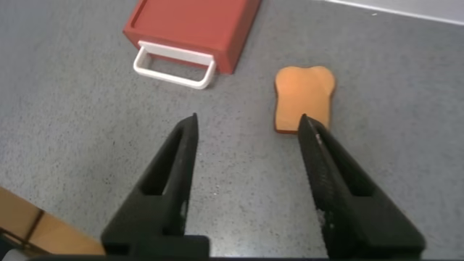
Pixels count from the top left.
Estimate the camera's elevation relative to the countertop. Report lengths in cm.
It's 38.1 cm up.
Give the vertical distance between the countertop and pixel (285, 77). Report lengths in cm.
Its height is 2.4 cm.
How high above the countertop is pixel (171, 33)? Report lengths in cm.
Its height is 7.5 cm.
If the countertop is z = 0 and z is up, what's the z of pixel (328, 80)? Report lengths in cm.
Its height is 2.4 cm.
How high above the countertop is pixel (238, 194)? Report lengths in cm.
Its height is 0.0 cm.
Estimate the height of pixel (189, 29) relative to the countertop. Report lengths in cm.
Its height is 7.3 cm.
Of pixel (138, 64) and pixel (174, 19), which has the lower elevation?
Pixel (138, 64) is lower.
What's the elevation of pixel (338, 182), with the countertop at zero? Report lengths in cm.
Its height is 28.6 cm.
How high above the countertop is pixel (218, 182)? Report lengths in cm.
It's 0.0 cm up.
